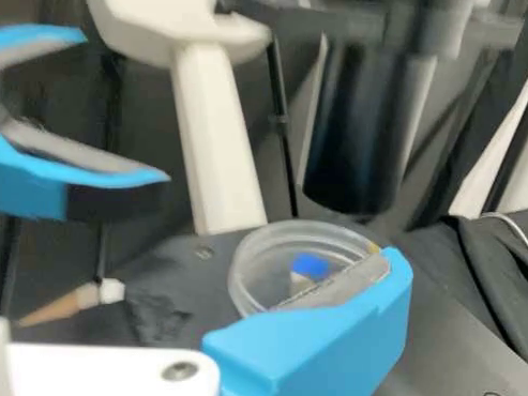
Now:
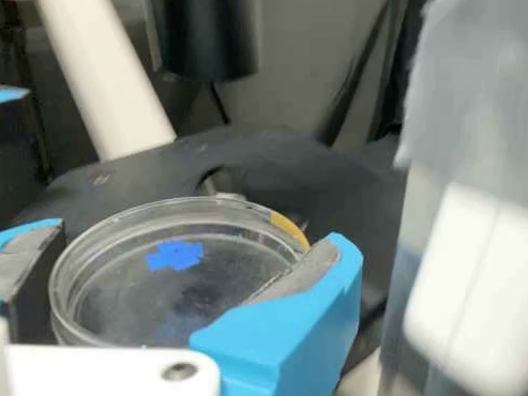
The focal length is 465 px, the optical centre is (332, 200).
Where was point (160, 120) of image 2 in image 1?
[257, 206]
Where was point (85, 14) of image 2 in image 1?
[215, 97]
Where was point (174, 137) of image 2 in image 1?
[265, 221]
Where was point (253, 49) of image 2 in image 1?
[394, 189]
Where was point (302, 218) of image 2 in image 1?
hidden
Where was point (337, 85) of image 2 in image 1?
hidden
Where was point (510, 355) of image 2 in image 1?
out of view
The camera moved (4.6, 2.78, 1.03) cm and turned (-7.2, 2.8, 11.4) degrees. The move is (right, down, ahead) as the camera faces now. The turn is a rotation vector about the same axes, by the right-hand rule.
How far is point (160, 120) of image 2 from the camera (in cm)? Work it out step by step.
Match in image 1: (257, 206)
Lens distortion: small
Without the rotation = (257, 206) rotated by (7.2, -2.8, -11.4) degrees = (230, 165)
Disparity in x = 230 - 160 = 70 px
Pixels from centre = 230 - 332 = -102 px
Depth = (focal length * move right - pixels from centre * move ahead) / disparity = (465 * 4.6 - (-102) * 1.03) / 70 = (2139 - (-105.06)) / 70 = 2244.06 / 70 = 32.1 cm
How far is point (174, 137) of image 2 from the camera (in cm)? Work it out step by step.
Match in image 1: (265, 221)
Lens distortion: small
Without the rotation = (265, 221) rotated by (7.2, -2.8, -11.4) degrees = (241, 178)
Disparity in x = 241 - 174 = 67 px
Pixels from centre = 241 - 332 = -91 px
Depth = (focal length * move right - pixels from centre * move ahead) / disparity = (465 * 4.6 - (-91) * 1.03) / 67 = (2139 - (-93.73)) / 67 = 2232.73 / 67 = 33.3 cm
